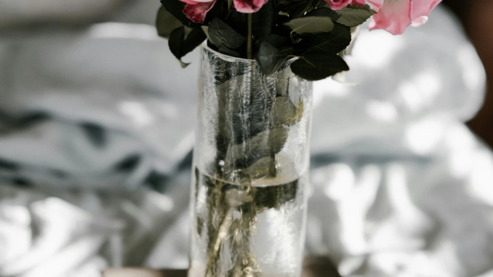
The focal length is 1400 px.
<question>How long is the green leaf at column 325, row 41, as best you can tell? (Unit: cm) No need to be exact.</question>
<answer>4 cm</answer>
